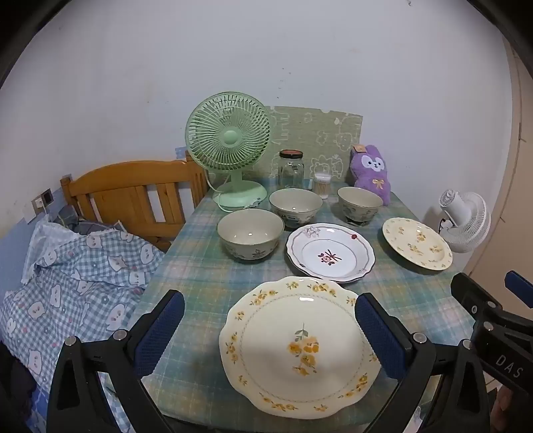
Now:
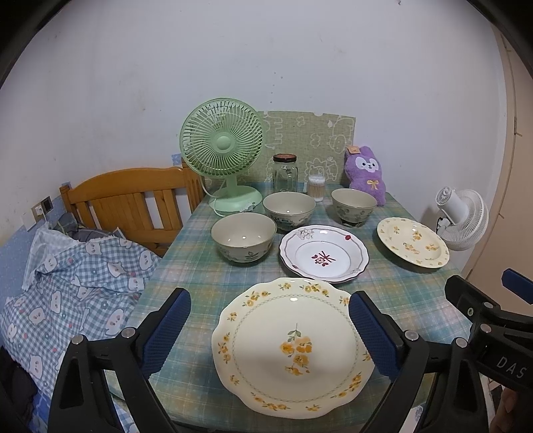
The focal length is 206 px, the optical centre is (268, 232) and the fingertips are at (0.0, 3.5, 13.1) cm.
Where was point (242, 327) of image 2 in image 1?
[249, 327]
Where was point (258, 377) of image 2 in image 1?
[265, 377]
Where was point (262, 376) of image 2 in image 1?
[269, 376]
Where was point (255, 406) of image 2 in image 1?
[264, 407]
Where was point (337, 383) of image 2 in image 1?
[344, 384]
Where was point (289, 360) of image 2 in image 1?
[297, 360]
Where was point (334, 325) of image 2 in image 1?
[341, 326]
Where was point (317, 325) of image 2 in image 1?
[324, 325]
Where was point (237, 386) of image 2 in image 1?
[245, 386]
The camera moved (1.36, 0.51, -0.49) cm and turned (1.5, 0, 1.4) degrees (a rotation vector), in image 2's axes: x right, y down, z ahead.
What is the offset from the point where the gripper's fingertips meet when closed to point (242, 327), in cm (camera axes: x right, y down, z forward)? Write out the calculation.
Same point in image 1: (249, 327)
Lens distortion: small
With the camera's turn undone = (249, 327) rotated by (-1.5, 0, -1.4) degrees = (251, 334)
Disparity in x = 251 - 242 = 9 px, too small to triangulate
Estimated depth ≈ 26.2 cm
Right of the camera ≈ -3.7 cm
Down from the camera ≈ 13.3 cm
From the fingertips = (right, down, depth) - fingertips = (-3.7, 13.3, 26.2) - (0.0, 3.5, 13.1) = (-3.7, 9.8, 13.1) cm
Between the fingers? no
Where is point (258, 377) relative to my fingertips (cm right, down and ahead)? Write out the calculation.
Same point in image 1: (265, 377)
Lens distortion: too large to triangulate
Estimated depth ≈ 20.4 cm
Right of the camera ≈ -1.3 cm
Down from the camera ≈ 17.6 cm
From the fingertips = (right, down, depth) - fingertips = (-1.3, 17.6, 20.4) - (0.0, 3.5, 13.1) = (-1.3, 14.1, 7.3) cm
Between the fingers? no
